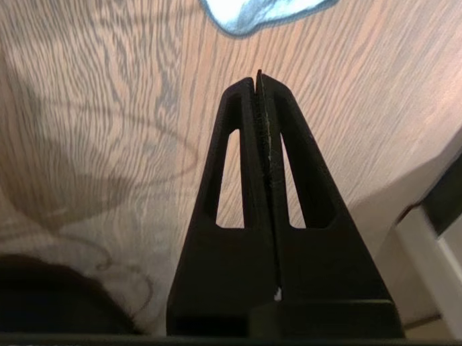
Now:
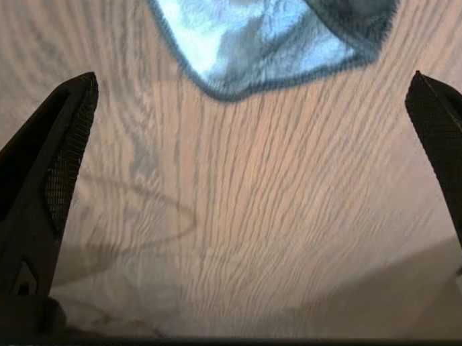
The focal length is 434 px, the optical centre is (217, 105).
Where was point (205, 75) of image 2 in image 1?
[224, 21]
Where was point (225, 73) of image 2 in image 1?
[238, 19]
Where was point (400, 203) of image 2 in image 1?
[352, 147]
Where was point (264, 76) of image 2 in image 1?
[266, 18]
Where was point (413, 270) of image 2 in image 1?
[363, 217]
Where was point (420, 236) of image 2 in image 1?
[367, 181]
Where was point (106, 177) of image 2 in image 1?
[136, 111]
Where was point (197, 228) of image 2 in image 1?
[197, 164]
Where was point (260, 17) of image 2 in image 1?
out of view
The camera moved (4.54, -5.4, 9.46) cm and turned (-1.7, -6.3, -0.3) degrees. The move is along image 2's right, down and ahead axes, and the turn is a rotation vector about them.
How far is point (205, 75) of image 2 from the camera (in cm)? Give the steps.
Match in image 1: (224, 21)
Lens distortion: small
Without the rotation = (224, 21) rotated by (1.7, 6.3, 0.3) degrees = (273, 7)
Disparity in x = 273 − 205 = 68 px
Pixels from centre = 273 − 217 = 56 px
Depth = (focal length × move right − pixels from centre × move ahead) ÷ disparity = (434 × 4.54 − 56 × 9.46) ÷ 68 = (1970.36 − 529.76) ÷ 68 = 1440.6 ÷ 68 = 21.2 cm
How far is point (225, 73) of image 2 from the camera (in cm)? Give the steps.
Match in image 1: (238, 19)
Lens distortion: small
Without the rotation = (238, 19) rotated by (1.7, 6.3, 0.3) degrees = (287, 5)
Disparity in y = 5 − 73 = -68 px
Pixels from centre = 5 − 105 = -100 px
Depth = (focal length × move down − pixels from centre × move ahead) ÷ disparity = (434 × (-5.4) − (-100) × 9.46) ÷ (-68) = (-2343.6 − (-946)) ÷ (-68) = -1397.6 ÷ (-68) = 20.6 cm
